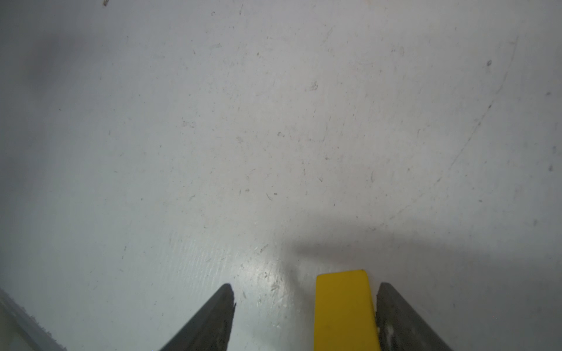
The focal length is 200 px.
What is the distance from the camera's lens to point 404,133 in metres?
0.109

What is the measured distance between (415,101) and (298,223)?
0.093m

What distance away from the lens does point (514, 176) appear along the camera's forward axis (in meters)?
0.091

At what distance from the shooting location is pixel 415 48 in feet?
0.372

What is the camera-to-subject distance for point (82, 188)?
0.645 feet

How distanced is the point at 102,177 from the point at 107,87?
92 mm

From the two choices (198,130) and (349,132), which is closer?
(349,132)

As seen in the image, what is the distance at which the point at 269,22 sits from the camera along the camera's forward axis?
15.0 cm

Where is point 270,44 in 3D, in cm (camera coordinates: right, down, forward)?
(-2.4, -10.0, 14.7)

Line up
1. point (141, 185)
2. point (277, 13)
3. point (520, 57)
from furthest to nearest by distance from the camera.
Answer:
point (141, 185) > point (277, 13) > point (520, 57)

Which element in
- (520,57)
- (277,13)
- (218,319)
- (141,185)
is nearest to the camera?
(218,319)

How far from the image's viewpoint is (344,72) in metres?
0.125

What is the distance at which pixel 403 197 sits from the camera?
0.342 feet

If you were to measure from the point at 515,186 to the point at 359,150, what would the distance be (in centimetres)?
7.2

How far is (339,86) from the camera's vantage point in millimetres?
125

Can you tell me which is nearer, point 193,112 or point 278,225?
point 278,225

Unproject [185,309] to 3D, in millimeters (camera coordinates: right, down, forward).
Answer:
(-83, 81, 138)

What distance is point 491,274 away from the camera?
8.9cm

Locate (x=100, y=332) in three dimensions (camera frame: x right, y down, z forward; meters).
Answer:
(-0.168, 0.112, 0.161)

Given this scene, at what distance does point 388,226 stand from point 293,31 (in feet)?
0.461

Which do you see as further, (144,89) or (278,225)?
(144,89)

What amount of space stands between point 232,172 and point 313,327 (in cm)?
10.6

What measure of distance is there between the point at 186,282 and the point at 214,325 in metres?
0.087
